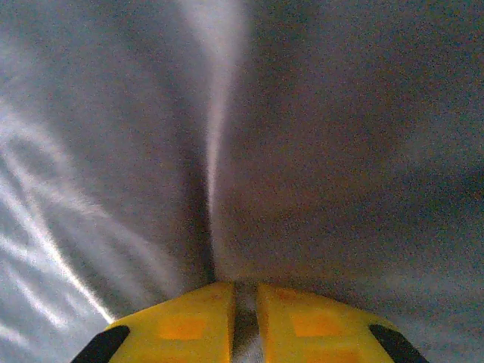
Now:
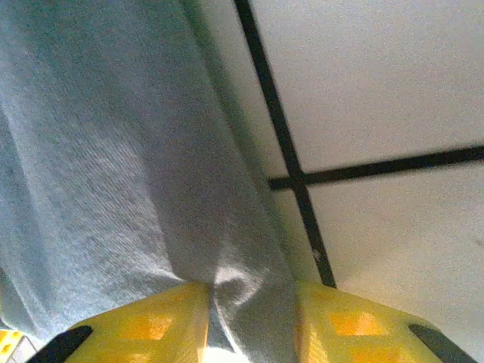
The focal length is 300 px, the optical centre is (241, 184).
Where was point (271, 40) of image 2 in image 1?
out of view
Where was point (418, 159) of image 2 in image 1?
moved
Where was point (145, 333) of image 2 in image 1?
moved
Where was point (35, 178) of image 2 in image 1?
out of view
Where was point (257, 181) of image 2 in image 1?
moved
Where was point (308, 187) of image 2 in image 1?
out of view
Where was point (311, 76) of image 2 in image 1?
out of view
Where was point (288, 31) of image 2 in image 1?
out of view
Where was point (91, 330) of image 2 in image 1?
on the gripper
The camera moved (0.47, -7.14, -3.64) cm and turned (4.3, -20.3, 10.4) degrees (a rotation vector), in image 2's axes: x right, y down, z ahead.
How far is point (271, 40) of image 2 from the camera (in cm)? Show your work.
In image 1: out of view, so can't triangulate
Depth by eye ≈ 6.4 cm
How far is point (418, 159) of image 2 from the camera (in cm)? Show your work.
In image 1: it moved, so can't triangulate
Depth by eye ≈ 6.0 cm
